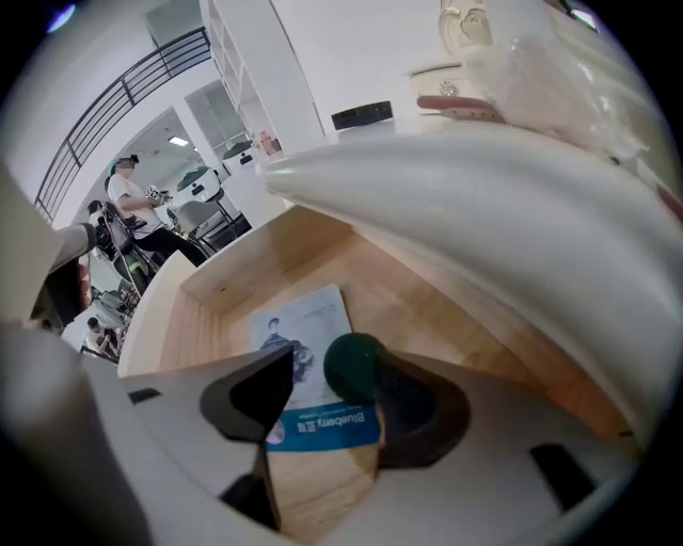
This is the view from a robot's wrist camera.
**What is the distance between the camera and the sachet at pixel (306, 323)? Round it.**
16 cm

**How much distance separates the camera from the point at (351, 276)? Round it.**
19 cm

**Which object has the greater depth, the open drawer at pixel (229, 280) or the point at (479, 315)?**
the open drawer at pixel (229, 280)

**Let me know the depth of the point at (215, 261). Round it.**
17 cm

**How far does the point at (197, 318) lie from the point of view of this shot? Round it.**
17 cm

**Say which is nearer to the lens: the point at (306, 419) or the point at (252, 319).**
the point at (306, 419)

